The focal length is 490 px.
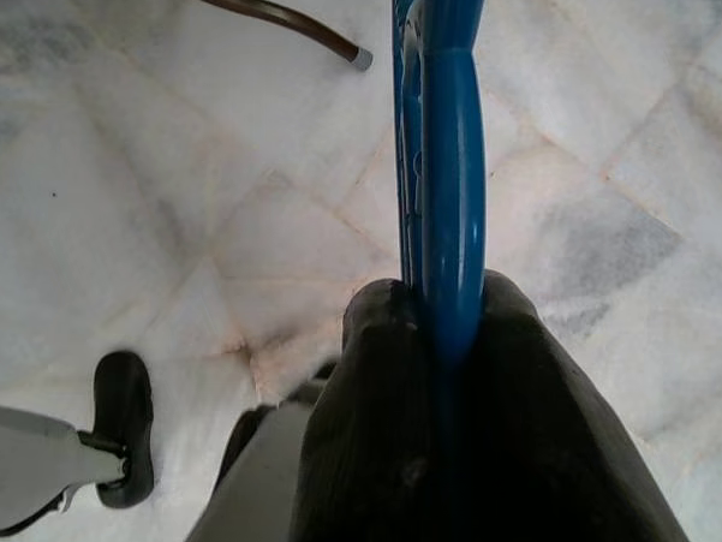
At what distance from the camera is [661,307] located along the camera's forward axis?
0.653m

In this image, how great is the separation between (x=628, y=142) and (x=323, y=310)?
1.539 ft

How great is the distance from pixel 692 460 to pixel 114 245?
81.8cm

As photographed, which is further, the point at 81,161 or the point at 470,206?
the point at 81,161

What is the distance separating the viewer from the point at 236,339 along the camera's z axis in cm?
63.3

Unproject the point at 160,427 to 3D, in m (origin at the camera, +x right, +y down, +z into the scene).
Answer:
(-0.262, 0.204, 0.628)

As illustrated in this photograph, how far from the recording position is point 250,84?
63.9 cm

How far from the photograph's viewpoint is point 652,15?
2.171 feet

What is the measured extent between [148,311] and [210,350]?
0.316 feet

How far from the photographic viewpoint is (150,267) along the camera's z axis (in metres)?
0.632

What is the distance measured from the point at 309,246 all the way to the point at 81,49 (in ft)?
1.309

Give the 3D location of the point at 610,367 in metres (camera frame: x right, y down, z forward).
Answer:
(0.333, 0.128, 0.649)

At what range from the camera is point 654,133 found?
65.8 cm

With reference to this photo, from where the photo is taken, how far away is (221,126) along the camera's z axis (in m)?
0.637

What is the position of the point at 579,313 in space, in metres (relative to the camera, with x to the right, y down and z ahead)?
(0.291, 0.056, 0.649)

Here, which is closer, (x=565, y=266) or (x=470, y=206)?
(x=470, y=206)

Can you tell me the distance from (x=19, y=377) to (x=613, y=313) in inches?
31.01

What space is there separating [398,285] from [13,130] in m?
0.739

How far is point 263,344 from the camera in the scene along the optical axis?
633mm

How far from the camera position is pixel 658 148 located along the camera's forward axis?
2.159 feet
